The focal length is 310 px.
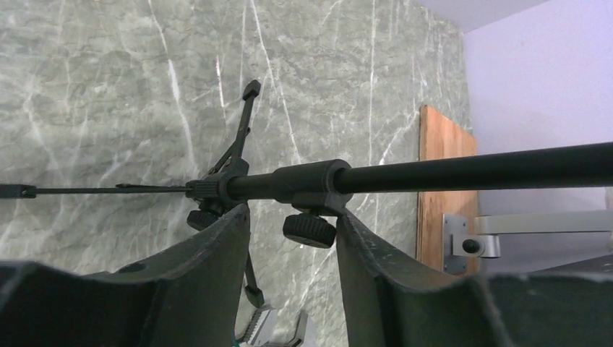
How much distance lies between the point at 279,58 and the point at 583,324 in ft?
1.05

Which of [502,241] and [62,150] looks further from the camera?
[502,241]

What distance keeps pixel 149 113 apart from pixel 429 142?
417 mm

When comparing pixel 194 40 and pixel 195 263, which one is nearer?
pixel 195 263

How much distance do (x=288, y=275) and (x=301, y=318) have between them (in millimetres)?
45

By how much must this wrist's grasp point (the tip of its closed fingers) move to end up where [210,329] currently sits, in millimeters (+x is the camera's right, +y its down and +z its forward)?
(-21, 26, -61)

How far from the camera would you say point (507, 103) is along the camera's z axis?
656mm

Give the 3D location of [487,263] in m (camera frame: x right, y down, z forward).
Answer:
(0.371, 0.179, 0.631)

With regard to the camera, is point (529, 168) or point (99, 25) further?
point (99, 25)

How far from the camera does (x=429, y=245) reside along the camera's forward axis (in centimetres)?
48.4

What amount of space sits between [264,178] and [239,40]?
0.18m

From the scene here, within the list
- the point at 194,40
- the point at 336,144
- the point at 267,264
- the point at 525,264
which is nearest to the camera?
the point at 194,40

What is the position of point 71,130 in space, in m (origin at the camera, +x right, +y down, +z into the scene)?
(-0.148, -0.028, 0.195)

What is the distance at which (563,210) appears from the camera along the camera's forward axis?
609 mm

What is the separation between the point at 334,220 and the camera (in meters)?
0.28

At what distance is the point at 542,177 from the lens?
0.252 ft

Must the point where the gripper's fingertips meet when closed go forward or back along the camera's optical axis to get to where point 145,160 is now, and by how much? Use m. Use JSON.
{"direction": "forward", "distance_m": 0.075}

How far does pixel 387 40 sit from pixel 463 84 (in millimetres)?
286

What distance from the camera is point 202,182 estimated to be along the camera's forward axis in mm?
191

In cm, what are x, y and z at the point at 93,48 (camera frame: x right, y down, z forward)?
(-14.2, -8.5, 20.6)

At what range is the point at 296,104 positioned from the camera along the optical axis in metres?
0.33

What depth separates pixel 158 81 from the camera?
23.4 cm

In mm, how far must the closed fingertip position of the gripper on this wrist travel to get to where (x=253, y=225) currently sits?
142

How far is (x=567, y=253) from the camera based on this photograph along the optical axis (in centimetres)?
58.2

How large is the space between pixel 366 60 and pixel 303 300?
31.4 cm

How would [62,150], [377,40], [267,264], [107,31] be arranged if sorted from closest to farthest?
[62,150] → [107,31] → [267,264] → [377,40]

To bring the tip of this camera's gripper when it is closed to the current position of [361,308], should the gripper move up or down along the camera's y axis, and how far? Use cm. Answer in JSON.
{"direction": "down", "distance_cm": 1.8}
